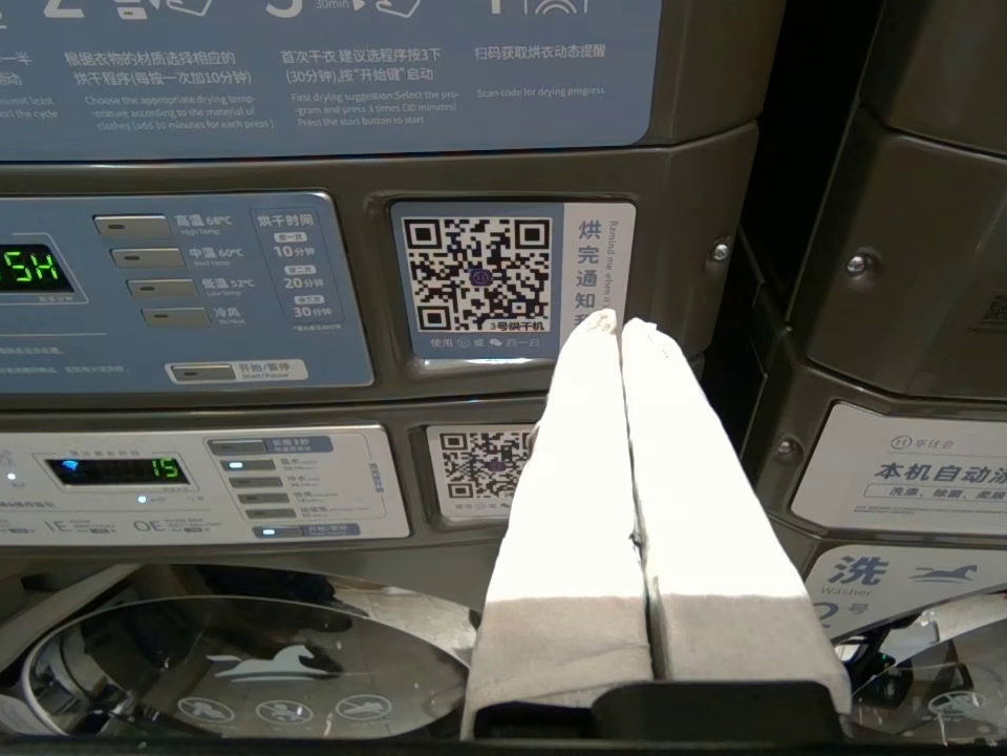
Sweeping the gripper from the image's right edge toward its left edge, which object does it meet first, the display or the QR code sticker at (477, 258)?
the QR code sticker
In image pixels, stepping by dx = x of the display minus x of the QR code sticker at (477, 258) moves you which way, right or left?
left
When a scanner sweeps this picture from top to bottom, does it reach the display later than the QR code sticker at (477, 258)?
yes
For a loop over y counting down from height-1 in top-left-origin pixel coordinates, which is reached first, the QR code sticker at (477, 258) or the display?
the display
